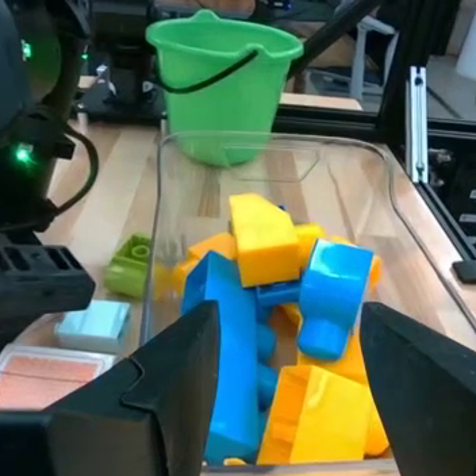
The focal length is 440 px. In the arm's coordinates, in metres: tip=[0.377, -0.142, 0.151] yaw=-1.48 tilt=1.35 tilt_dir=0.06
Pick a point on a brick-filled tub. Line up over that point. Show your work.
Brick-filled tub: pixel (310, 300)
Going straight down, the gripper lands: below the picture
Error right in the picture ≈ 0.027 m
Error up in the picture ≈ 0.103 m
Picture right, in the arm's axes = (cos(yaw), sin(yaw)) = (cos(-1.48), sin(-1.48)) = (0.091, -0.996)
Picture up, in the arm's axes = (-sin(yaw), cos(yaw)) = (0.996, 0.091)
Move = error right × picture right + error up × picture up = 0.027 × (0.091, -0.996) + 0.103 × (0.996, 0.091) = (0.105, -0.018) m
New position = tip + move = (0.377, -0.142) + (0.105, -0.018) = (0.482, -0.160) m
Length of the move = √(0.105² + (-0.018)²) = 0.107 m
Lined up before moving (within 0.02 m)? 0.107 ≥ 0.02, so no
